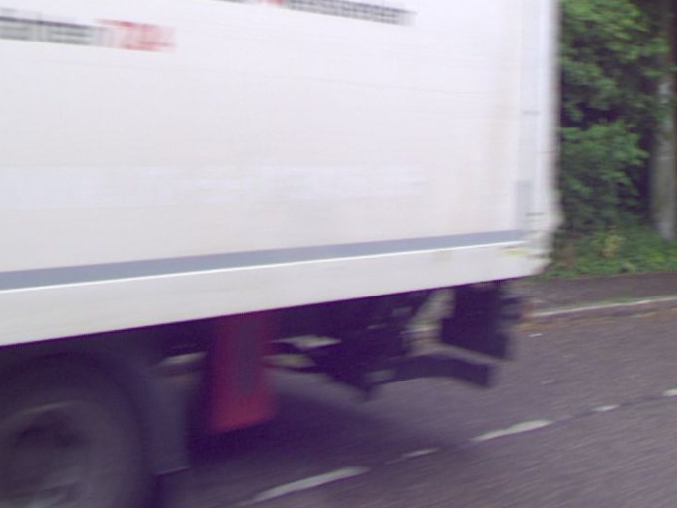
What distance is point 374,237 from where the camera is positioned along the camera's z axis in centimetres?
390

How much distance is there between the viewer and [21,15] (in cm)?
278

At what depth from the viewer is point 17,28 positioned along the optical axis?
281cm

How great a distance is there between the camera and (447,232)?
165 inches

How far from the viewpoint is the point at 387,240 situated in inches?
155

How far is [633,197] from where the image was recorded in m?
14.3

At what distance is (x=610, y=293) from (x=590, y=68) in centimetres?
324

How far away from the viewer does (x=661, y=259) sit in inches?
469

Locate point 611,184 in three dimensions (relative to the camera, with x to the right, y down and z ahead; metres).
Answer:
(3.39, -0.85, 12.21)

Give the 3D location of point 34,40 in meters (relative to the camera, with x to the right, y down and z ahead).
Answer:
(-0.92, -0.62, 2.89)

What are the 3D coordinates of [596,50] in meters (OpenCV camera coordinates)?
(3.10, -2.35, 11.63)

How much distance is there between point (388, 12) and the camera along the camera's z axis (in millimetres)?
3833

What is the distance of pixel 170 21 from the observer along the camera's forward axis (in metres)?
3.20
